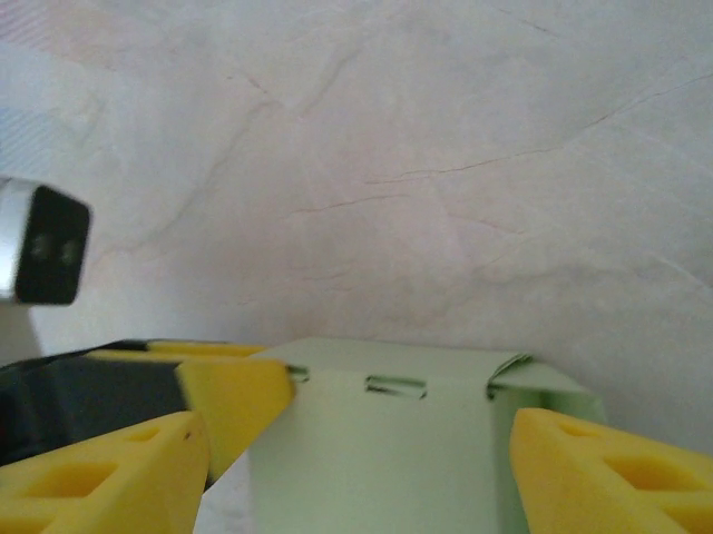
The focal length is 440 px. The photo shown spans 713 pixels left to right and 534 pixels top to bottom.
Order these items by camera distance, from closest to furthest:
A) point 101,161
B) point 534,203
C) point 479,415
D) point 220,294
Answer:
point 479,415 < point 534,203 < point 220,294 < point 101,161

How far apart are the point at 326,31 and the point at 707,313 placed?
0.17 meters

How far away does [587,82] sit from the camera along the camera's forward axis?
0.13m

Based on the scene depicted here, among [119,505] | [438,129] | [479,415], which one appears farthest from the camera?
[438,129]

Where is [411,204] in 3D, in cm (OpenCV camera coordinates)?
(2.3, -2.5, 16.7)

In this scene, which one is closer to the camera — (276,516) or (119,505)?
(119,505)

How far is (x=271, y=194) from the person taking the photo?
0.22 meters

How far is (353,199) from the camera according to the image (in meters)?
0.18

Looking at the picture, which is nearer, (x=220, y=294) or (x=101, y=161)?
(x=220, y=294)

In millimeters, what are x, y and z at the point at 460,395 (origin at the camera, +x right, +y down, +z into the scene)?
(28, 33, 113)

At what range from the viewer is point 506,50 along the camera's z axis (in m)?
0.14

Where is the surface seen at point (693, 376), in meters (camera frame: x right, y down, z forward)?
(0.090, 0.028, 0.114)

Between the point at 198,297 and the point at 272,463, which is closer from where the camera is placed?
the point at 272,463

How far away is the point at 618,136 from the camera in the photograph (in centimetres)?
12.3

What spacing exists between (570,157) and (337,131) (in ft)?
0.32

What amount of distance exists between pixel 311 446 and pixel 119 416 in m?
0.06

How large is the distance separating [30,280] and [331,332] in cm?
11.5

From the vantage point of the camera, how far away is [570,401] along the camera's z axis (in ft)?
0.38

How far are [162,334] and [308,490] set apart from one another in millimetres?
189

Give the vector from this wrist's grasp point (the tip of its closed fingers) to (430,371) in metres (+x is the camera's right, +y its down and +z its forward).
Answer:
(0.021, -0.006, 0.033)

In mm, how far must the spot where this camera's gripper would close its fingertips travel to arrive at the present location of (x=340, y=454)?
52

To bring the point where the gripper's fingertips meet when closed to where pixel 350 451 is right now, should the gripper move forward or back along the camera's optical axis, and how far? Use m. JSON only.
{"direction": "forward", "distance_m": 0.043}

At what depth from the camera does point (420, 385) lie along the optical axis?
12.0 centimetres

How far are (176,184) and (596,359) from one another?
249mm

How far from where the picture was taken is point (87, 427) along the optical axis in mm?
121

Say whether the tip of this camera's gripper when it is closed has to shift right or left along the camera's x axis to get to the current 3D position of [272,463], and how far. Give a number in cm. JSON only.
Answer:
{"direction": "left", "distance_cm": 3.0}

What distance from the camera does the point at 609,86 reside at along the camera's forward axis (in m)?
0.12
